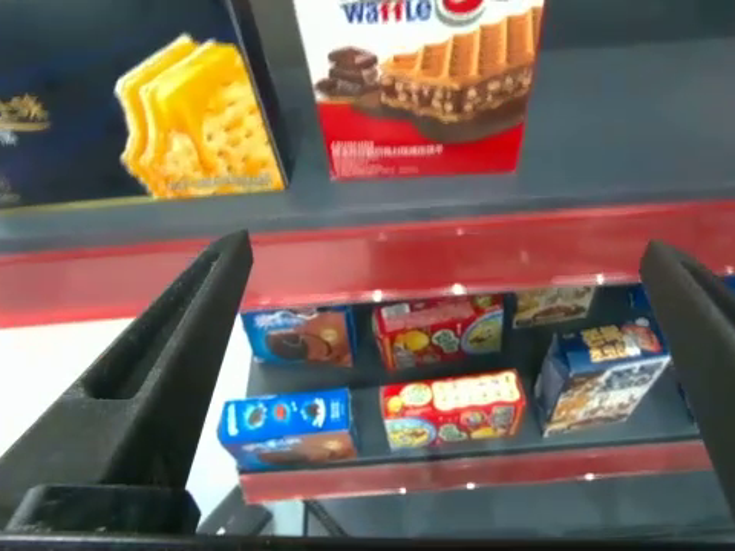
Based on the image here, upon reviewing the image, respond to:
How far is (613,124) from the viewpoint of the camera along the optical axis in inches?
10.68

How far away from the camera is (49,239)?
255 millimetres

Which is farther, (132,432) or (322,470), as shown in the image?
(322,470)

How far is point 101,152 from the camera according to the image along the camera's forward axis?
241 millimetres

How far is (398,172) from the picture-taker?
25.5cm

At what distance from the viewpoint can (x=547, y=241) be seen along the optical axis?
0.801ft

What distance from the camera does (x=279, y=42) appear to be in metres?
0.342

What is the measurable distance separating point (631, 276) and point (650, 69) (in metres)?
0.143

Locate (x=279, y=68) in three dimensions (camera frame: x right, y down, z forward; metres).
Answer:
(-0.055, -0.132, 0.325)

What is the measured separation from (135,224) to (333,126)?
0.110 metres

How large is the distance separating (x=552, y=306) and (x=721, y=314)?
1.699ft

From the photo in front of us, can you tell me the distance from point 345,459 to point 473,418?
0.152 metres

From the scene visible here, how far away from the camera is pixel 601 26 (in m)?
0.336

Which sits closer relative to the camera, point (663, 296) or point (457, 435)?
point (663, 296)

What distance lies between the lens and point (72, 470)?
0.070 m

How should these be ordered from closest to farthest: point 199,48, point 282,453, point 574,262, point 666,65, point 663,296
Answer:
1. point 663,296
2. point 199,48
3. point 574,262
4. point 666,65
5. point 282,453

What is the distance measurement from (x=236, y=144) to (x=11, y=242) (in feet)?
0.402

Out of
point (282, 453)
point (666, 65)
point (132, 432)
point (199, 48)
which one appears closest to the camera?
point (132, 432)

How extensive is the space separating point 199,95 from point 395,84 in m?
0.084

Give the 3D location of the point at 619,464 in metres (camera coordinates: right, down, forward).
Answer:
(0.287, 0.216, 0.544)

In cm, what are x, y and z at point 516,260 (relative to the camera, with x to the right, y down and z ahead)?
(7.6, -0.7, 24.9)

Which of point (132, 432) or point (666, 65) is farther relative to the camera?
point (666, 65)

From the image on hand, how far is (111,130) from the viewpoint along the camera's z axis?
232 millimetres
